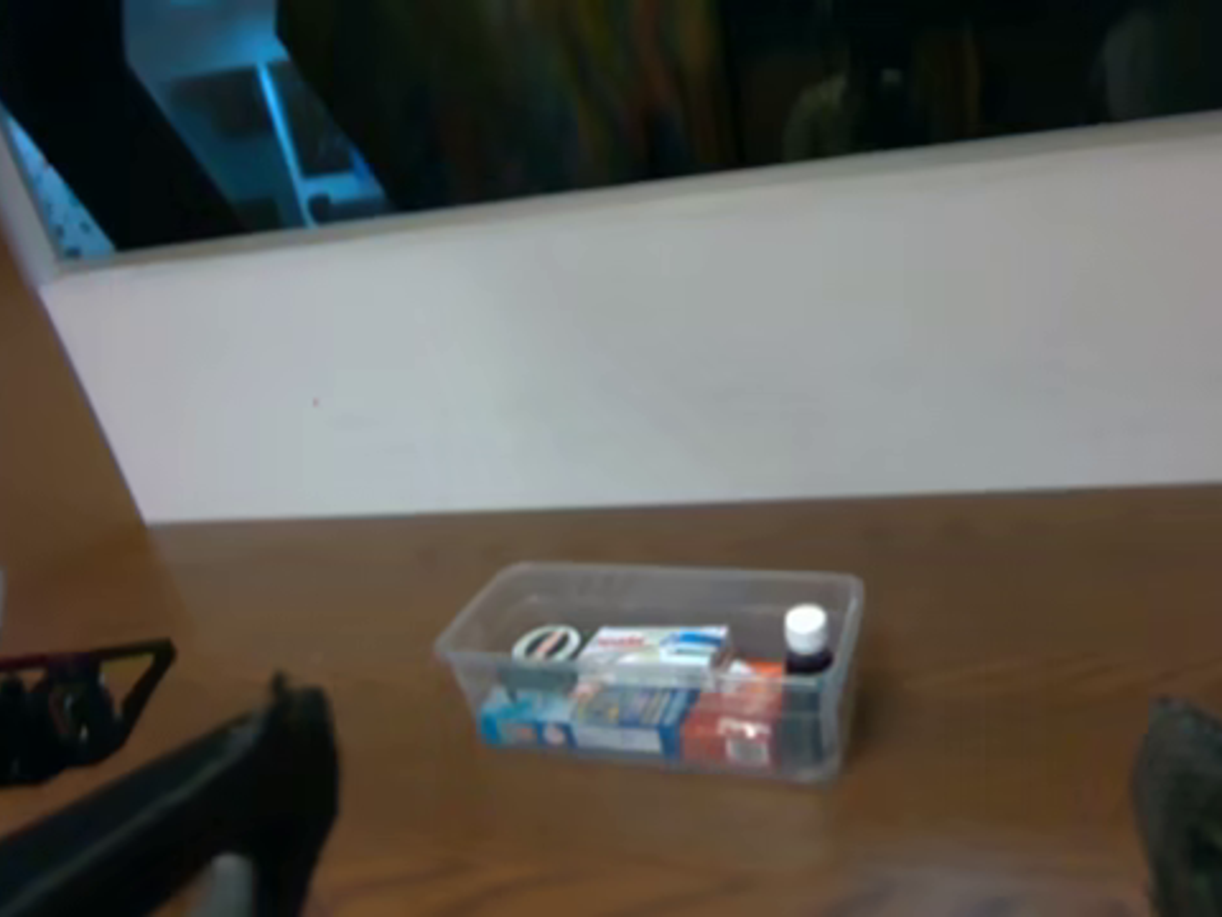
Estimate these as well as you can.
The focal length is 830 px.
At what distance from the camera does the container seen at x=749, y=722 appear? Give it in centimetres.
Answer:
57.9 cm
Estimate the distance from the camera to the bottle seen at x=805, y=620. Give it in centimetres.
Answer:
57.9 cm
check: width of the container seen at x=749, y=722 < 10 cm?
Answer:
no
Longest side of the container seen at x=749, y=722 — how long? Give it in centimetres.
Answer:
30.9 cm
